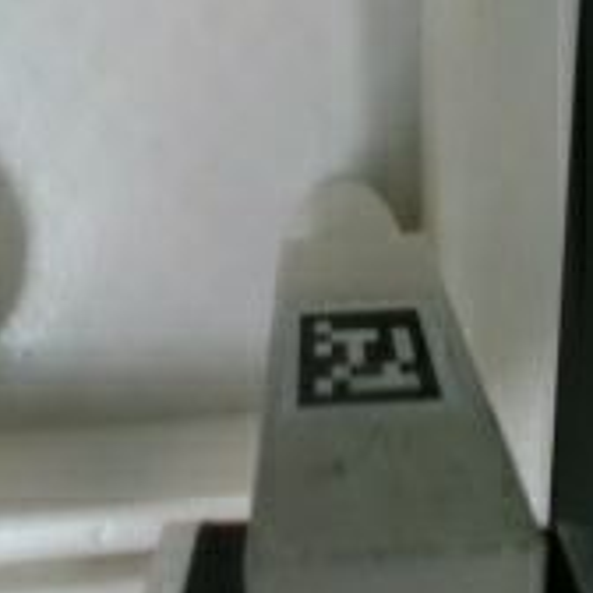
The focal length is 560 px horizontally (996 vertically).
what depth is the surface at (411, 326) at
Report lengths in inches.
From where the picture was taken, the surface at (411, 326) is about 3.5 inches away.
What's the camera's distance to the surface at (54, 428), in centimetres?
The surface at (54, 428) is at a depth of 15.4 centimetres.
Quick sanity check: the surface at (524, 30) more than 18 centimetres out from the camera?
nope
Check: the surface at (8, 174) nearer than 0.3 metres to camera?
yep
